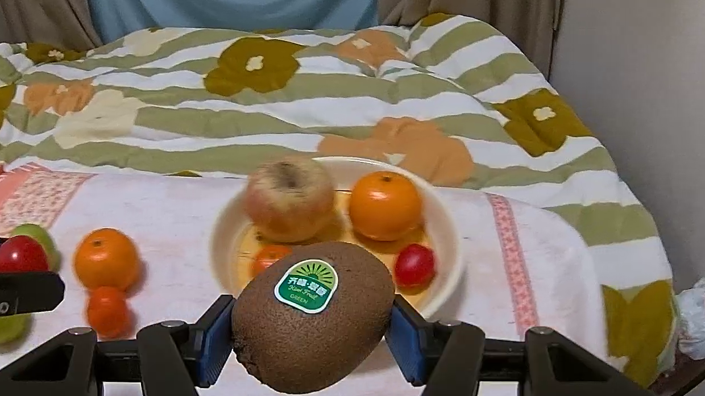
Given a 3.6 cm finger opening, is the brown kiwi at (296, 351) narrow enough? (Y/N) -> N
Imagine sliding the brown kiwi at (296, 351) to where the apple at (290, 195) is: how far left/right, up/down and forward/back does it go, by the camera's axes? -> 1.0 cm left, 4.8 cm up, 20.1 cm forward
